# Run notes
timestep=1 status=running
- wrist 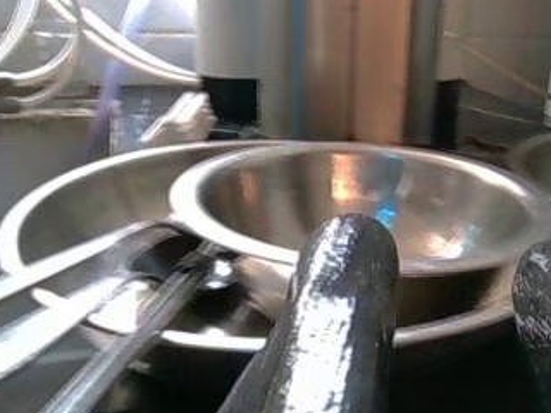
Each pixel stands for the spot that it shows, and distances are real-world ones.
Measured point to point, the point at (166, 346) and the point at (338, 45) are 271 mm apart.
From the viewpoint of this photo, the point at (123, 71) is 578 mm away.
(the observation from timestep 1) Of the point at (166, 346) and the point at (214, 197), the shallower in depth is the point at (166, 346).
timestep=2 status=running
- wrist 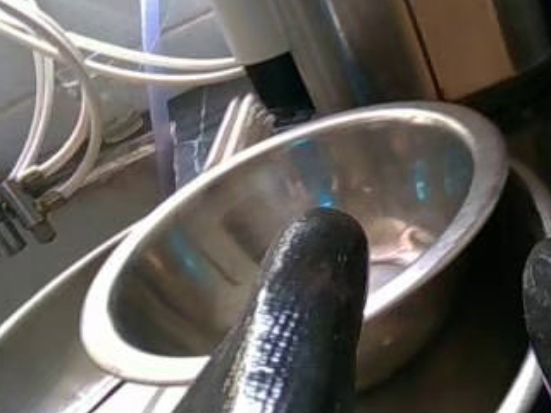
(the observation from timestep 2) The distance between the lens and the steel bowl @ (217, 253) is 228 mm.
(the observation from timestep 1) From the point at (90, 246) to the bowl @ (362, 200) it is 102 mm.
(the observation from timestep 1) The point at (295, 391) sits 63 mm from the camera.
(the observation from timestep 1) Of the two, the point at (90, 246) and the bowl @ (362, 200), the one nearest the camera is the point at (90, 246).
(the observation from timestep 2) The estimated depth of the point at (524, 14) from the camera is 288 mm.
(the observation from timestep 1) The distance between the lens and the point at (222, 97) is 530 mm.
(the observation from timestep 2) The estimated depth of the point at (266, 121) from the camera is 385 mm.
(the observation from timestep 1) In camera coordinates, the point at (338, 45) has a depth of 404 mm.
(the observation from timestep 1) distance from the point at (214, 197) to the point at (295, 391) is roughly 181 mm
